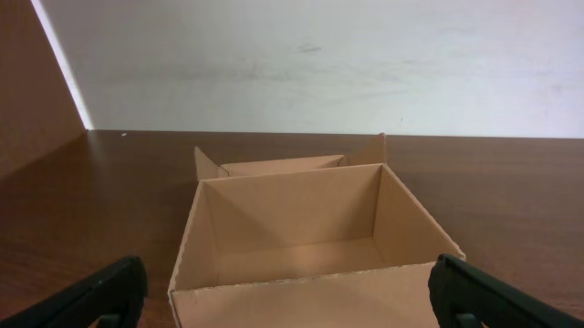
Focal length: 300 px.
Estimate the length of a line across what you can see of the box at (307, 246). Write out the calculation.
Physical span ≈ 19.3 cm
Edges: (181, 246), (457, 246)
Span in pixels = 457 - 181 = 276 px
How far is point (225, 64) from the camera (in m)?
0.603
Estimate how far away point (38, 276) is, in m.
0.319
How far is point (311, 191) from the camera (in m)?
0.315
